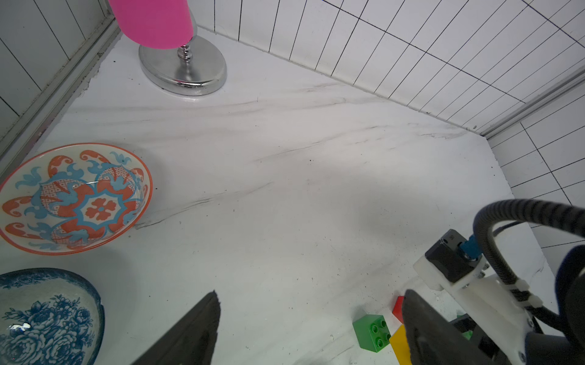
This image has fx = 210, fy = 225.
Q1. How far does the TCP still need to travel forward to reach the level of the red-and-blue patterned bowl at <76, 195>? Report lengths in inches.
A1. 5.9

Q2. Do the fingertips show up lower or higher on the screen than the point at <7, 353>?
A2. higher

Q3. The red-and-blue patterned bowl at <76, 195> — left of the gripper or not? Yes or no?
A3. yes

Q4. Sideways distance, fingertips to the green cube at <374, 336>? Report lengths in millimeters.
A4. right 29

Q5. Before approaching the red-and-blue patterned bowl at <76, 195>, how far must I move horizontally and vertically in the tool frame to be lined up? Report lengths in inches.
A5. left 10.7, down 1.4

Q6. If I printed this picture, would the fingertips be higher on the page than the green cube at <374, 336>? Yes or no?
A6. yes

